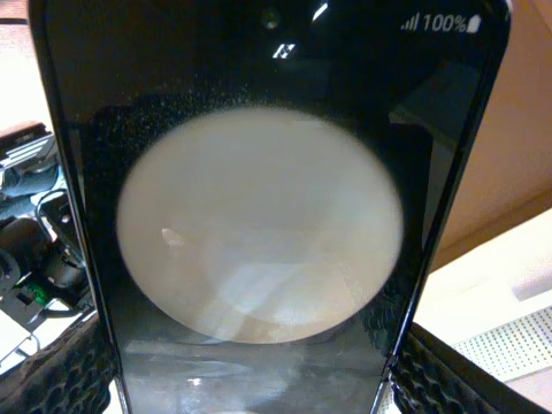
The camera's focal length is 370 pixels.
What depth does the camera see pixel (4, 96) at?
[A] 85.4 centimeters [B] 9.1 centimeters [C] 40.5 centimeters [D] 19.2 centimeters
C
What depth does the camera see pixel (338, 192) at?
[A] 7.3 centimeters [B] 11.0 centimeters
A
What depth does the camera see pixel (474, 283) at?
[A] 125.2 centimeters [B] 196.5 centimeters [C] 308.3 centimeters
B
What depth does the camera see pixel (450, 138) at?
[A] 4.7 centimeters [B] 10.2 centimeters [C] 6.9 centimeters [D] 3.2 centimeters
C
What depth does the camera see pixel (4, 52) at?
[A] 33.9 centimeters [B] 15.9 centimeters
A
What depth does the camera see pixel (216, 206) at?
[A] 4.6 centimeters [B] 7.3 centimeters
B
